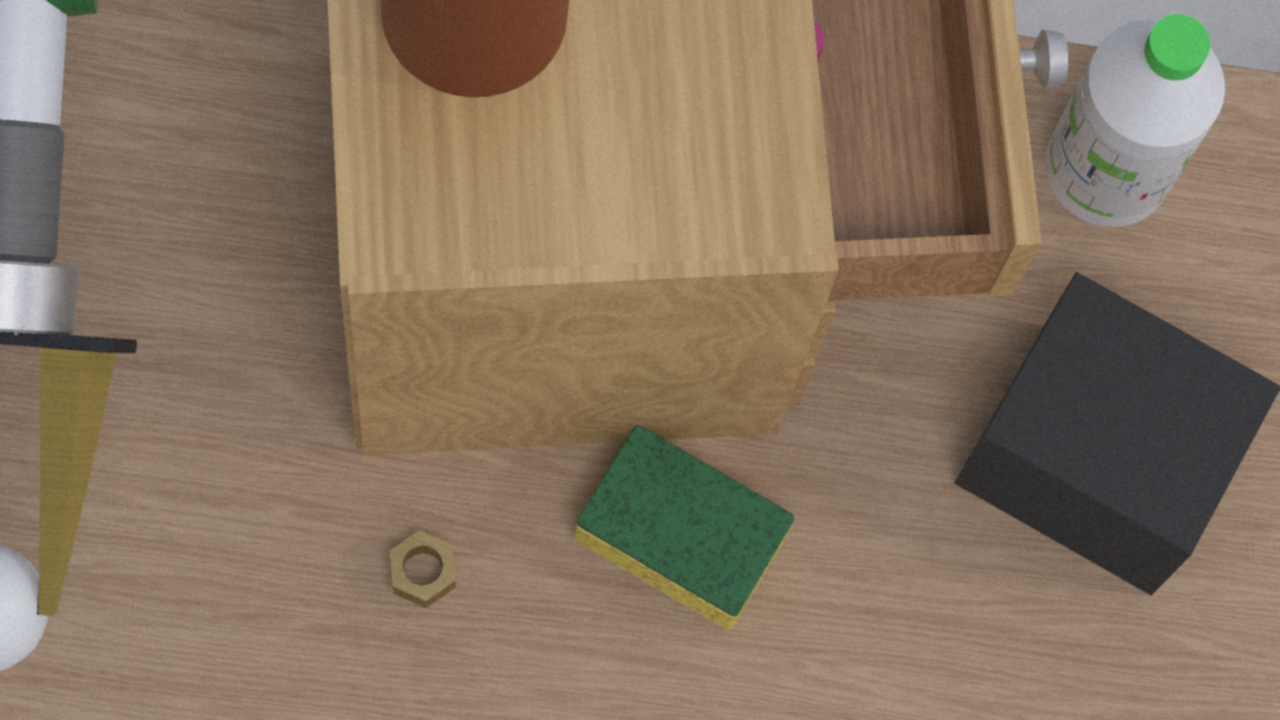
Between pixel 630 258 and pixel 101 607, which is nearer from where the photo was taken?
pixel 630 258

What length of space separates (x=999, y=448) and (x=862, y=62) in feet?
0.67

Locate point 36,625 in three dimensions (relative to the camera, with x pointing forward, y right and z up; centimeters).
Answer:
(133.3, -26.0, -11.4)

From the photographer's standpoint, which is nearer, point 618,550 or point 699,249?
point 699,249

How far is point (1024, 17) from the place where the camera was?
2480 mm

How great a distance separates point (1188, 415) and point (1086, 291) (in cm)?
8.0

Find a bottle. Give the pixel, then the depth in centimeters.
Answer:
[1135,120], 154.4 centimeters

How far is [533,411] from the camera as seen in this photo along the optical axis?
60.86 inches

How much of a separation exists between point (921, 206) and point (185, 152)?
16.40 inches

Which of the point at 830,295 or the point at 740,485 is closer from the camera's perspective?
the point at 830,295

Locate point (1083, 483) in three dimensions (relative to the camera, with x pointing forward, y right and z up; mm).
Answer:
(1525, 219, -61)

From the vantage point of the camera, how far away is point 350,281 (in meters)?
1.35

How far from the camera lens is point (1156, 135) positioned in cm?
154.7

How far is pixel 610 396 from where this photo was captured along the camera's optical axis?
5.020ft

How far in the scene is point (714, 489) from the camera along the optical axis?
1.57 meters

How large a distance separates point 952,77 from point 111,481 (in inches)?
18.81

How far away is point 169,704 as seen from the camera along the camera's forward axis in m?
1.56

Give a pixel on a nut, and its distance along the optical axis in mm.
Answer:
(422, 547), 1575 mm

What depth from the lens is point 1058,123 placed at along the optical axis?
64.99 inches
